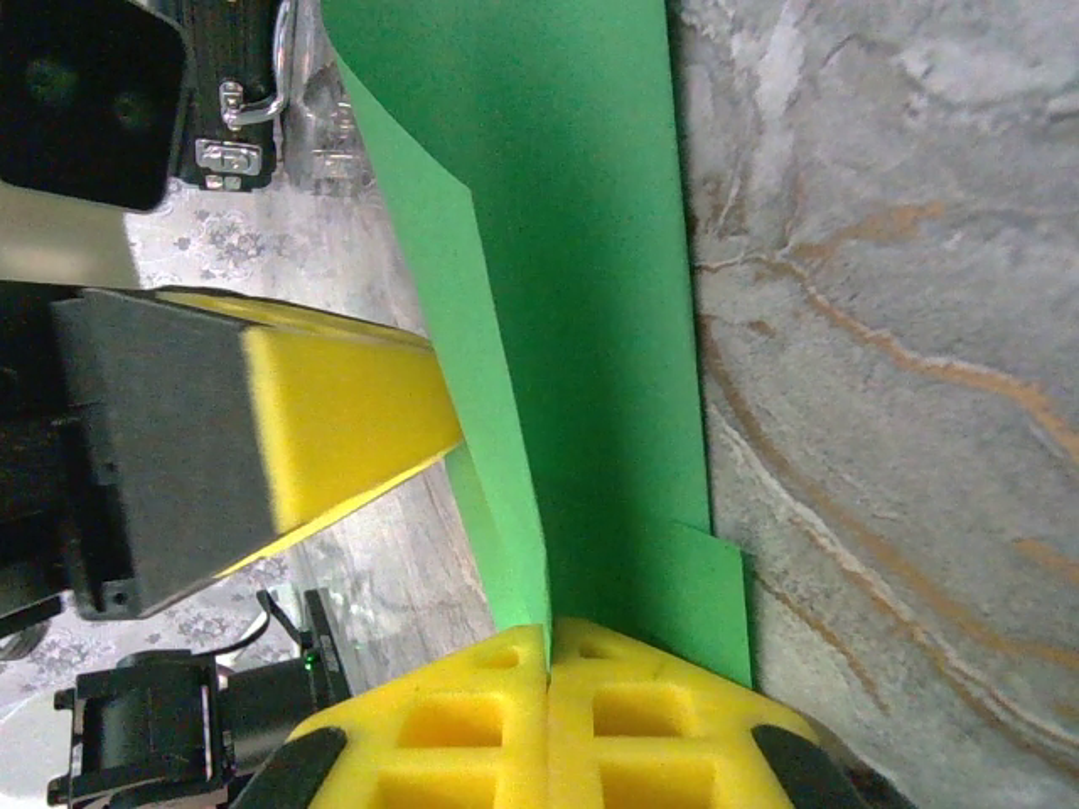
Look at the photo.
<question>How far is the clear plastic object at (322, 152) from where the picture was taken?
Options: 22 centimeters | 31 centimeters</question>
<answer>31 centimeters</answer>
